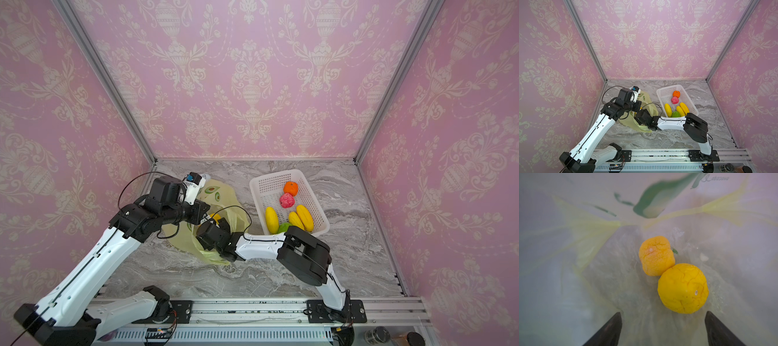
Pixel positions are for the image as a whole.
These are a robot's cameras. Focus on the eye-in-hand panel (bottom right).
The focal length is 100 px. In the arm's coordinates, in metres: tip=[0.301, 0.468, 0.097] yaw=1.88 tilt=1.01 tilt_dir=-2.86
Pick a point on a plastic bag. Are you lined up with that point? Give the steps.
Plastic bag: at (580, 281)
Going straight down, the gripper lands at: (658, 319)
Error right in the image ≈ -0.142 m
Error up in the image ≈ 0.058 m
Image right, in the arm's axes = (cos(yaw), sin(yaw)) = (cos(1.88), sin(1.88)) = (-0.304, 0.953)
Image up, in the arm's axes = (-sin(yaw), cos(yaw)) = (-0.953, -0.304)
Move = error right * image right + error up * image up = -0.142 * (-0.304, 0.953) + 0.058 * (-0.953, -0.304) = (-0.012, -0.153) m
New position = tip + move = (0.301, 0.468) + (-0.012, -0.153) = (0.289, 0.315) m
Length of the move = sqrt((-0.012)^2 + (-0.153)^2) = 0.153 m
Lined up (within 0.02 m)? 0.153 >= 0.02, so no
